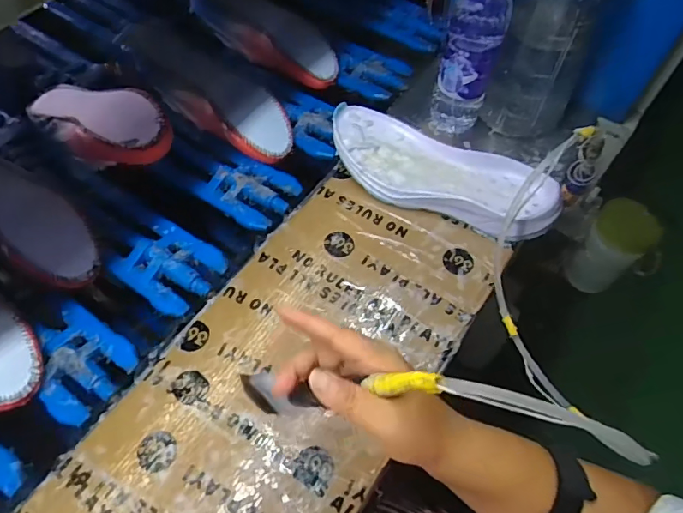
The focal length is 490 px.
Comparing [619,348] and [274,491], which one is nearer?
[274,491]

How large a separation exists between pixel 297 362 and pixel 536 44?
46.7 cm

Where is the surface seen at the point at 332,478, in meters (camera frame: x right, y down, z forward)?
(-0.007, 0.194, 0.438)

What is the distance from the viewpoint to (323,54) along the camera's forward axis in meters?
0.73

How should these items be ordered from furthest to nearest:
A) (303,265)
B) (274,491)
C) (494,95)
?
(494,95)
(303,265)
(274,491)

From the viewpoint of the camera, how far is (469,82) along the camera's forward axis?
1.872 feet

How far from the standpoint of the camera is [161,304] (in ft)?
1.85

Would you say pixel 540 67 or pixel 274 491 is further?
pixel 540 67

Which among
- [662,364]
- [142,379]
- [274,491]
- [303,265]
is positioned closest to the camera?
[274,491]

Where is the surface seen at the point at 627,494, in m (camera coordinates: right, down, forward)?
(0.199, 0.165, 0.343)

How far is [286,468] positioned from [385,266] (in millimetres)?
226

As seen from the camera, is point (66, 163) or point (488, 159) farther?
point (66, 163)

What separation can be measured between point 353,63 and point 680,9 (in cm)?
43.5

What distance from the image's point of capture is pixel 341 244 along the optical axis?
0.56 m

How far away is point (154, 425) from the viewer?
0.46m

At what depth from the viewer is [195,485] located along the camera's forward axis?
0.43 metres

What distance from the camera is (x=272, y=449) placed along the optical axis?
448mm

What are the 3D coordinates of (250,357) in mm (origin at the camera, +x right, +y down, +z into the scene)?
(-90, 99, 491)

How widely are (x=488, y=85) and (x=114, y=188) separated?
50.9 centimetres

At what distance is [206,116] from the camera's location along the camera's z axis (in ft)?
2.30

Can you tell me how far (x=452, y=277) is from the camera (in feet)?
1.78

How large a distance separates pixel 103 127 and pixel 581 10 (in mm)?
532

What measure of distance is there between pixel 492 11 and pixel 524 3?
62 millimetres
